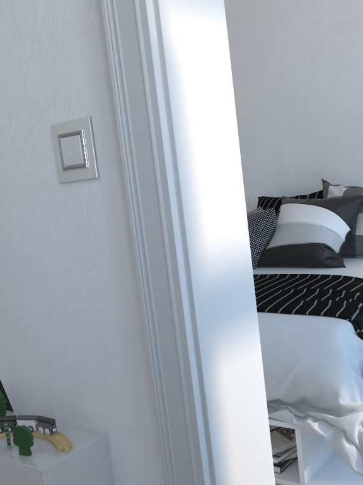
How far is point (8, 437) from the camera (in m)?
1.263
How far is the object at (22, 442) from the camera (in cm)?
122.5
